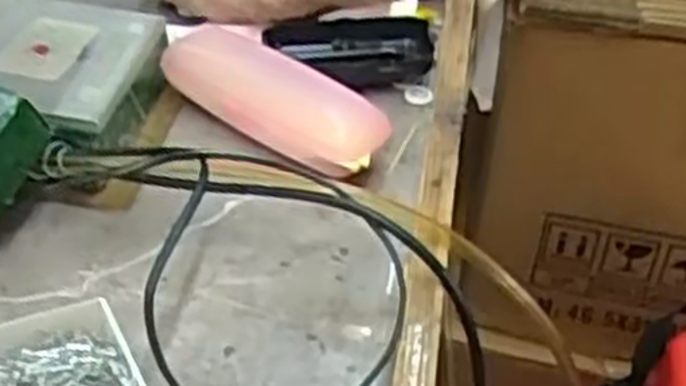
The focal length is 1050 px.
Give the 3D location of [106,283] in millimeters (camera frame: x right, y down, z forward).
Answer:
(-121, 46, 534)

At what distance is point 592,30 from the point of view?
0.748m

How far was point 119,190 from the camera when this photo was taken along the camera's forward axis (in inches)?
22.66

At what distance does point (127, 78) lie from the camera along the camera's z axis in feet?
1.983

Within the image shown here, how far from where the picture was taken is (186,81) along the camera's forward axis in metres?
0.642

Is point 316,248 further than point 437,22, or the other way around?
point 437,22

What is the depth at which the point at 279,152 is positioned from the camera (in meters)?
0.614

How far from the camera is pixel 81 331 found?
0.469m

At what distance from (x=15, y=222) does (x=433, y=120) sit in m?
0.245

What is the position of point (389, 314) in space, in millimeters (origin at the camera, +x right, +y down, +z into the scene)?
(23, 61, 529)

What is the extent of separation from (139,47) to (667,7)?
36.0 centimetres

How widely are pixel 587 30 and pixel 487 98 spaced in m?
0.104

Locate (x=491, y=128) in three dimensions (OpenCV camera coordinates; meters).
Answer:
(0.117, -0.051, 0.845)

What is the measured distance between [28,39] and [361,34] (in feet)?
0.695

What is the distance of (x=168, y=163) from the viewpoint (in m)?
0.538

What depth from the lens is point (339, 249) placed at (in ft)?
1.858

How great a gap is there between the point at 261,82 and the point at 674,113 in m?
0.339

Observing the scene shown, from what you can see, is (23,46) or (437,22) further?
(437,22)

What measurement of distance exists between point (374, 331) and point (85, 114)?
0.657 ft

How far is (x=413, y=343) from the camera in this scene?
0.481 metres
